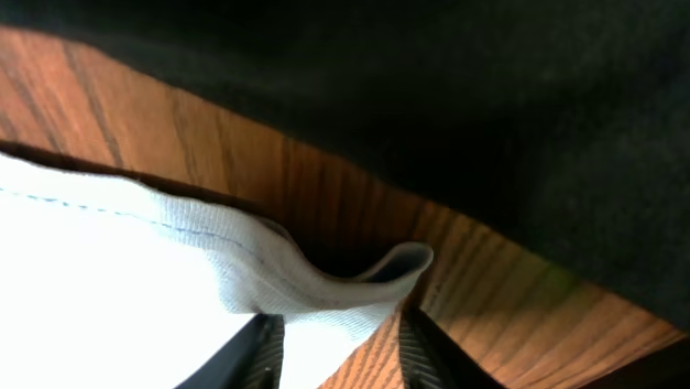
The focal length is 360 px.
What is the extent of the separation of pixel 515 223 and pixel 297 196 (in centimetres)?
3.7

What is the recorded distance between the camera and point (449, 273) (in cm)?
8.1

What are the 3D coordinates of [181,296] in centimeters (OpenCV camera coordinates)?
(-4.0, 2.5, 8.6)

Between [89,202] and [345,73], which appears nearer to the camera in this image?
[345,73]

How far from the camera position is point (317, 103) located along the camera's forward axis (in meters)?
0.048

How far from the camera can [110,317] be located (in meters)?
0.098

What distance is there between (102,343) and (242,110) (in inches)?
4.14

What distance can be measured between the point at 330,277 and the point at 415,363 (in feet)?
0.085

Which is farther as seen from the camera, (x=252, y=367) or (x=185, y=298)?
(x=185, y=298)

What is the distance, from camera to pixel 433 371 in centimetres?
6.4

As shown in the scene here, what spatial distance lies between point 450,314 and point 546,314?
2.4cm

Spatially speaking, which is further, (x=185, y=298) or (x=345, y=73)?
(x=185, y=298)

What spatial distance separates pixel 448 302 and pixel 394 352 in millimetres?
34

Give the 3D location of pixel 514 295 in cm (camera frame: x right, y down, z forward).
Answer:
(4.1, 2.4, 8.6)

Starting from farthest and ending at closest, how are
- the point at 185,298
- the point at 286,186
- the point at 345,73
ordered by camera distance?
the point at 185,298 > the point at 286,186 > the point at 345,73

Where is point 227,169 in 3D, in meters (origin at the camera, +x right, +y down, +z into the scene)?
(-0.021, -0.004, 0.062)

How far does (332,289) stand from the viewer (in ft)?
0.252

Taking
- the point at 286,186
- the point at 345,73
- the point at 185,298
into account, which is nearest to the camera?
the point at 345,73

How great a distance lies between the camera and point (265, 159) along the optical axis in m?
0.060

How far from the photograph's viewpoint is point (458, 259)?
0.078 m

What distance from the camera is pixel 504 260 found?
0.252 feet

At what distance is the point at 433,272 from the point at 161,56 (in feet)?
0.220

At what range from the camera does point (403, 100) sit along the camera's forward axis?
1.76 inches
